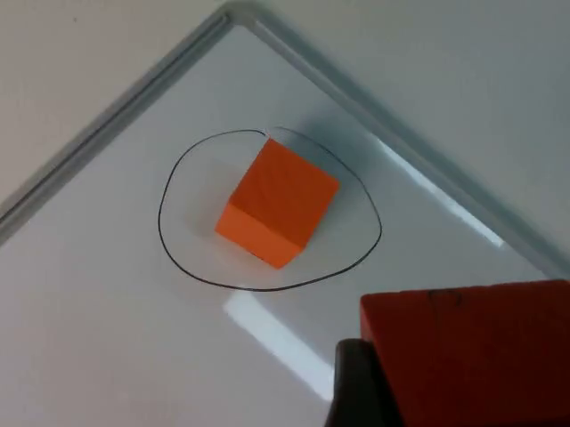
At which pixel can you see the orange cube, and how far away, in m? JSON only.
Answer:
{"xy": [279, 203], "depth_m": 0.302}

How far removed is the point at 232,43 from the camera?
39.9cm

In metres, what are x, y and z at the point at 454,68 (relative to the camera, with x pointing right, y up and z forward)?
(0.137, 0.127, 0.453)

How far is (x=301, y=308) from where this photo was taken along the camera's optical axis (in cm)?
34.6

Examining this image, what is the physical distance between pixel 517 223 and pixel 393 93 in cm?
13.7

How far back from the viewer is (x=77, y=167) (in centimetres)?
33.7

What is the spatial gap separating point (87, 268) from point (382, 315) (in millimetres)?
241

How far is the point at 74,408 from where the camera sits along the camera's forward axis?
29.4cm

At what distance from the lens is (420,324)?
11.4 centimetres

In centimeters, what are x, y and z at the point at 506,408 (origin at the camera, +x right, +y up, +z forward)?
(3.8, -3.2, 9.5)

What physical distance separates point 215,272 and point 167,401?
0.259 ft

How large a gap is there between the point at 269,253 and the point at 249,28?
0.600ft

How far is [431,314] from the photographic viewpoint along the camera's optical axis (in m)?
0.116

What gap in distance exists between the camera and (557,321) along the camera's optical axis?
0.362ft

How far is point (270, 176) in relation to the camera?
30.5 centimetres

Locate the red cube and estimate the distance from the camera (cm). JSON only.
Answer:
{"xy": [472, 356], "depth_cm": 10.5}

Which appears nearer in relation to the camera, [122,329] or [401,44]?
[122,329]

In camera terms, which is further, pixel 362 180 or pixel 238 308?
pixel 362 180

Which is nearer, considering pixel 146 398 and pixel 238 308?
pixel 146 398
